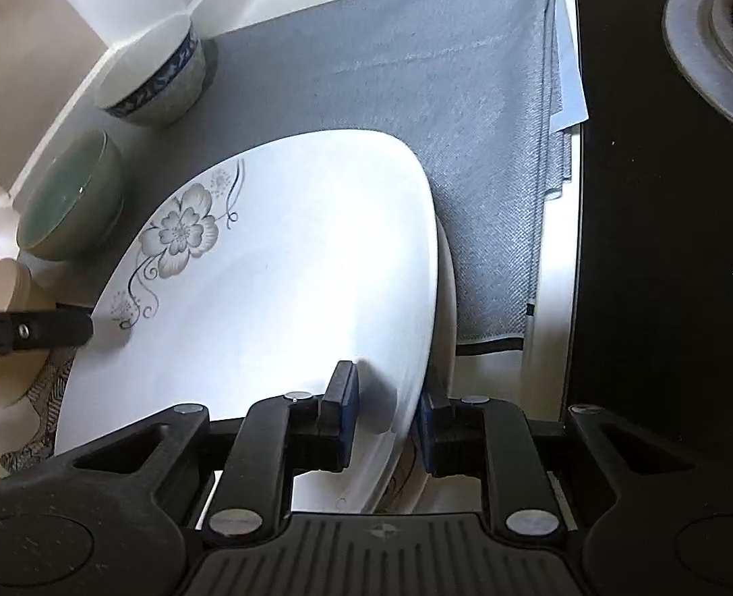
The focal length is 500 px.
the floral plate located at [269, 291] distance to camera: 21.2 centimeters
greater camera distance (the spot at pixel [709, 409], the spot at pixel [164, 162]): The spot at pixel [164, 162]
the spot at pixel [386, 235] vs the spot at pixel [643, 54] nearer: The spot at pixel [386, 235]
